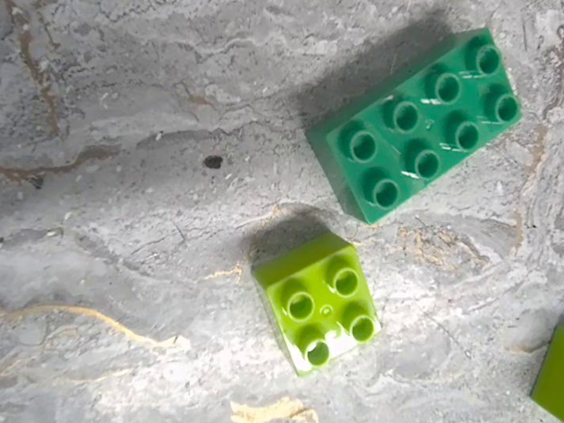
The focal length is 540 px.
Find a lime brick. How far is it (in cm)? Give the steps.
Pixel: (317, 296)
Endpoints: (274, 324), (366, 281)
Span in pixels = sqrt((366 - 274)^2 + (324 - 281)^2) = 102 px
Physical span: about 3.0 cm
Depth = focal length * physical span / span in pixels = 540 * 3.0 / 102 = 15.9 cm
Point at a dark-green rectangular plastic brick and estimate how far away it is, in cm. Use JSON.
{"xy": [423, 122], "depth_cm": 16.3}
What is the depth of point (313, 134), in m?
0.17
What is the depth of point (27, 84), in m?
0.15
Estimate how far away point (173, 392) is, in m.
0.18
